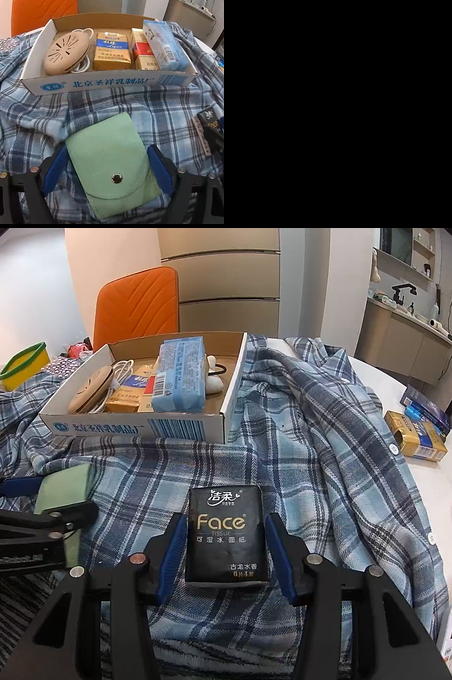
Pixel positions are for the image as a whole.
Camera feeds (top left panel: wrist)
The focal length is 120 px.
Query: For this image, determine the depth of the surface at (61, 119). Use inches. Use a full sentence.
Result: The distance from the camera to the surface at (61, 119) is 4.9 in.
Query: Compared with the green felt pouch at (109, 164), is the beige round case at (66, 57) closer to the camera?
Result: No
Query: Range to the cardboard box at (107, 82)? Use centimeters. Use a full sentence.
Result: Along the camera's viewing axis, the cardboard box at (107, 82) is 14.0 cm out.
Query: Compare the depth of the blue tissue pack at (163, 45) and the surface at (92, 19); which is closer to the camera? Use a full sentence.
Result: Of the blue tissue pack at (163, 45) and the surface at (92, 19), nearest the camera position is the blue tissue pack at (163, 45).
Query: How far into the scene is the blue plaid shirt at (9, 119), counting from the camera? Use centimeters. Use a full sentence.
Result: The distance between the lens and the blue plaid shirt at (9, 119) is 11.2 cm.
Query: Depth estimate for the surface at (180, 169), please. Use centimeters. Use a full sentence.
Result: The surface at (180, 169) lies at roughly 7.1 cm from the camera.
